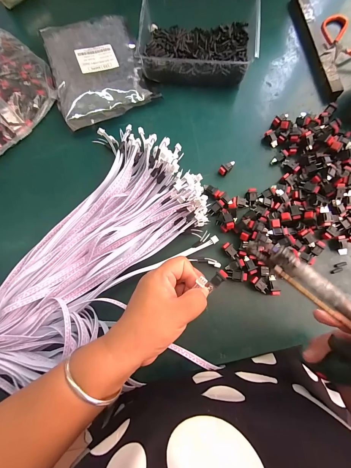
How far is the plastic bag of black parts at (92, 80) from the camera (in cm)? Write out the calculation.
Endpoints: (81, 21), (114, 118)
Actual span ~ 17.2 cm
Span in the image = sqrt((114 - 81)**2 + (118 - 21)**2) = 102 px
Focal length ~ 230 px
Depth = focal length * actual span / span in the image = 230 * 17.2 / 102 = 38.8 cm
